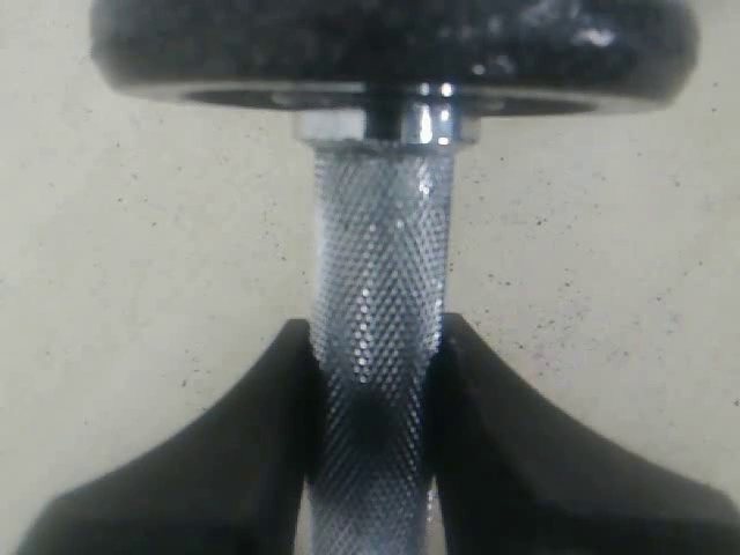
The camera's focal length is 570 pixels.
Input: How far into the scene is the dumbbell bar, counting from the camera (millimeters)?
Output: 97
Input: what depth is the surface at column 346, row 280 at
Measure in millimeters.
Output: 100
